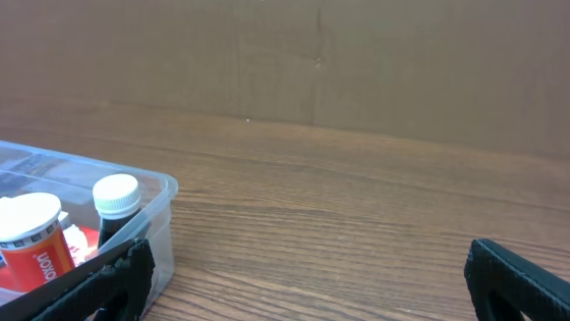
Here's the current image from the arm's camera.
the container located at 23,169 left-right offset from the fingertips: Left: 28.3 centimetres
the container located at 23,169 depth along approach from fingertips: 21.1 centimetres
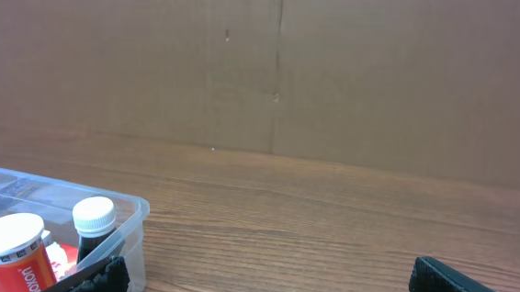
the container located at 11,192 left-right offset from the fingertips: Left: 28.2 centimetres
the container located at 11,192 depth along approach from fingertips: 21.0 centimetres
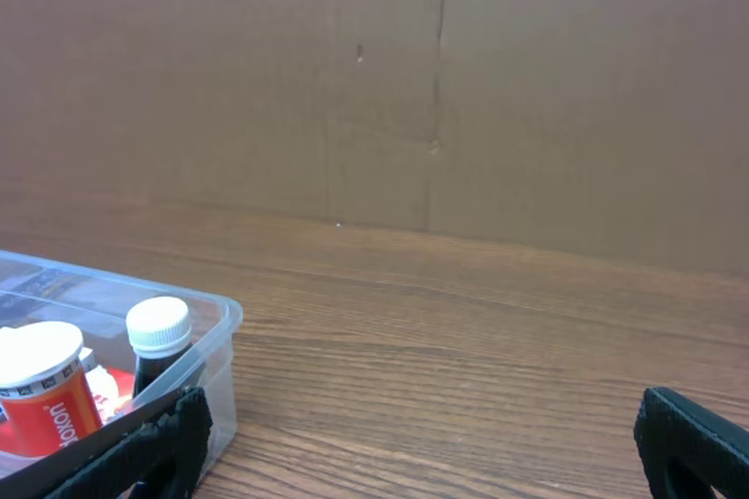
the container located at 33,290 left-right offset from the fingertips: Left: 28.2 centimetres
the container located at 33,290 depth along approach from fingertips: 21.0 centimetres
